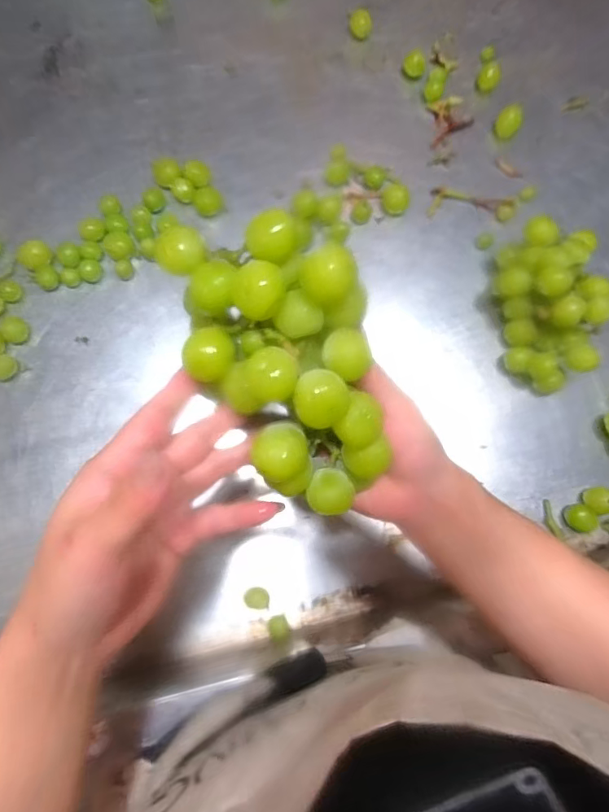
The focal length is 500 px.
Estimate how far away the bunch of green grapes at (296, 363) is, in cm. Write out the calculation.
Edge pixels: (261, 212), (340, 514)
True size ~ 16.0 cm
Size in pixels = sqrt((340 - 261)**2 + (514 - 212)**2) = 312 px
Depth = focal length * true size / size in pixels = 500 * 16.0 / 312 = 25.6 cm
